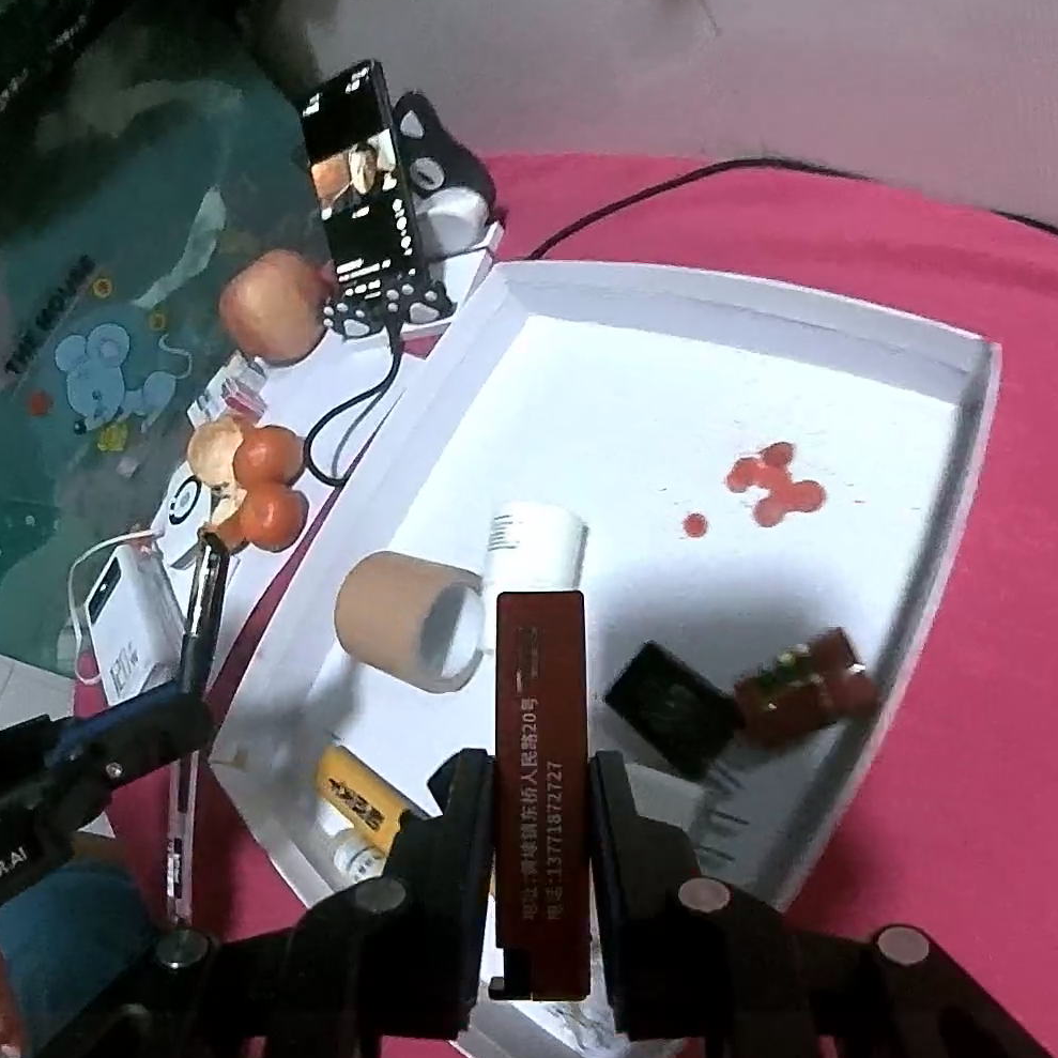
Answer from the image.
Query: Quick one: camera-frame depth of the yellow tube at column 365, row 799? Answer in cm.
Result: 27.4
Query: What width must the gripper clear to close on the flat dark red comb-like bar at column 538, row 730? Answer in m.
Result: 0.015
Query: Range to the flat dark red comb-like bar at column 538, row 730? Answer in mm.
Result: 108
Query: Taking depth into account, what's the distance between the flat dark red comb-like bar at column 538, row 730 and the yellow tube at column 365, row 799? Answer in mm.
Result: 195
